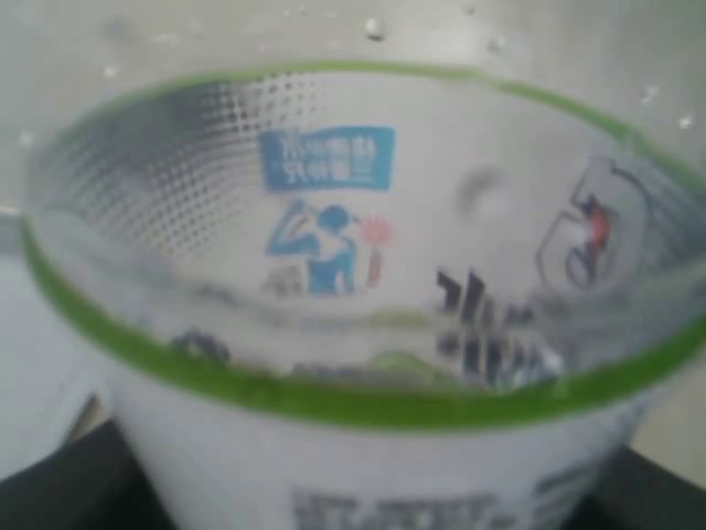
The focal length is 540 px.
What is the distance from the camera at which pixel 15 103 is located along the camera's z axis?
330 millimetres

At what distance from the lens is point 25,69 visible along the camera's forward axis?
353 millimetres

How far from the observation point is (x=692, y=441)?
182 millimetres

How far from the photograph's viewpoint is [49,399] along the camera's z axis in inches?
7.64

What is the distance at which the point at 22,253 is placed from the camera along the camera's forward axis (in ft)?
0.813

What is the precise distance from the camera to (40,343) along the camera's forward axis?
211 mm

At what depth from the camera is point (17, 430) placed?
18.6 centimetres

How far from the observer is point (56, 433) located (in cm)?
18.3
